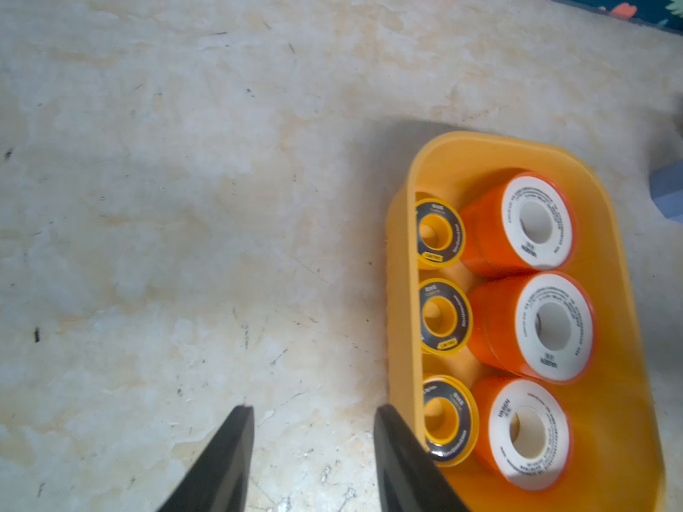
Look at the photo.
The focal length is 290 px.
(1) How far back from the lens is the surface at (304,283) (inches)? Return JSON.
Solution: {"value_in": 8.9}
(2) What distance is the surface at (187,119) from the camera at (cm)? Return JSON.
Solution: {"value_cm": 23.0}
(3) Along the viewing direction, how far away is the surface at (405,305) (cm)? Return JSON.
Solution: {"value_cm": 18.4}
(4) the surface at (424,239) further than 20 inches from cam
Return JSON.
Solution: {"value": false}
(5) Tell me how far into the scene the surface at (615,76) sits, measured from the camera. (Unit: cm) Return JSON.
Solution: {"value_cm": 37.1}
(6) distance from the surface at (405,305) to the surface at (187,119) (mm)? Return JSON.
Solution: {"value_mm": 222}
